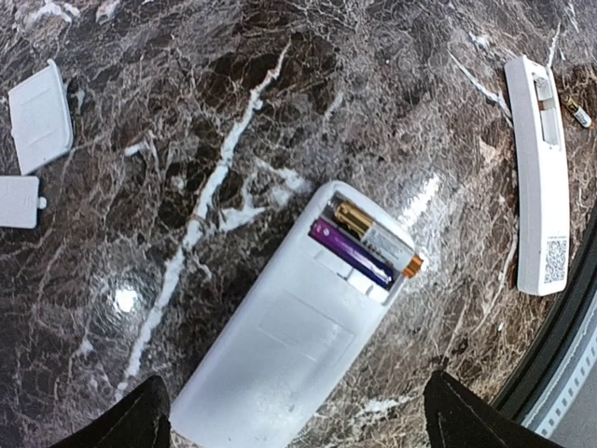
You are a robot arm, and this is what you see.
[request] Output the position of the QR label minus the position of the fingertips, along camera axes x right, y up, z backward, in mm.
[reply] (159, 29, -54)
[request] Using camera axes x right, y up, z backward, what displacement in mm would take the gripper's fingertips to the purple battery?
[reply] (11, 51, -34)
